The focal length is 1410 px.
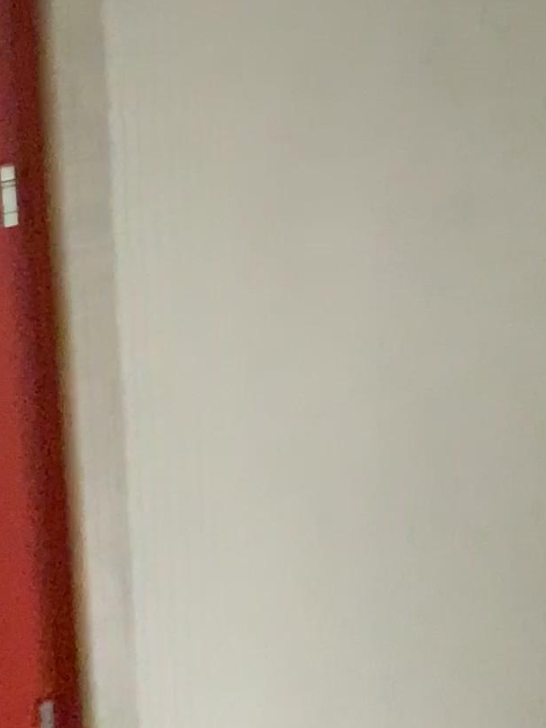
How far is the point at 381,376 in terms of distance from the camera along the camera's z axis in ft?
6.93

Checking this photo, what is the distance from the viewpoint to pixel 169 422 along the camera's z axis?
2.07 metres

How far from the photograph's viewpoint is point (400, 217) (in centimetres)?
205

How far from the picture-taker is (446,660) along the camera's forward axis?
2277mm

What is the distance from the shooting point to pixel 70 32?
6.08 ft

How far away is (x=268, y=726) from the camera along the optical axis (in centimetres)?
224

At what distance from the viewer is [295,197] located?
2.01 m

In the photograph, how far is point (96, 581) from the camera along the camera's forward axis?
2.09 meters

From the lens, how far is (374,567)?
7.22 ft

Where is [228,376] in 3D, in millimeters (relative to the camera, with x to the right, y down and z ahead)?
(-65, 17, 2064)

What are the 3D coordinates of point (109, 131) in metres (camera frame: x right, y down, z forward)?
(-0.22, -0.32, 1.92)
